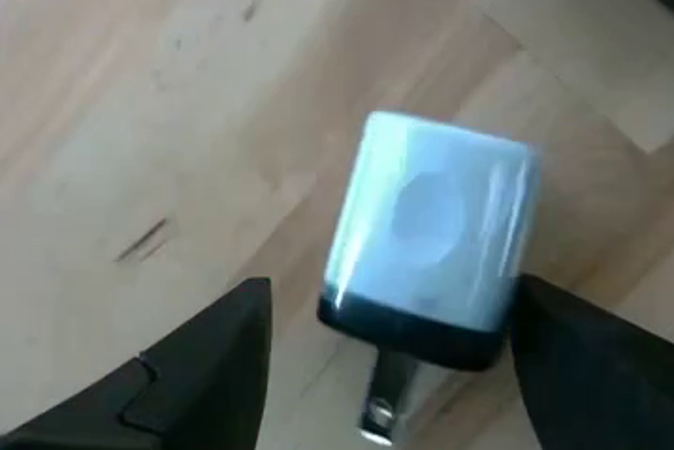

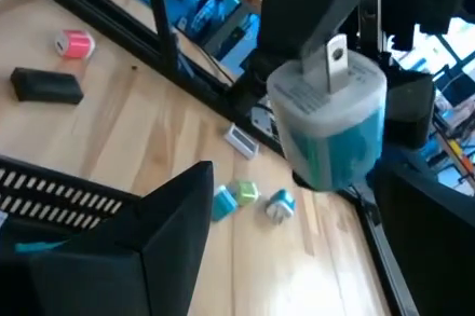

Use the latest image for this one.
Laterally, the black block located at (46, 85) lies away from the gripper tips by 0.242 metres to the left.
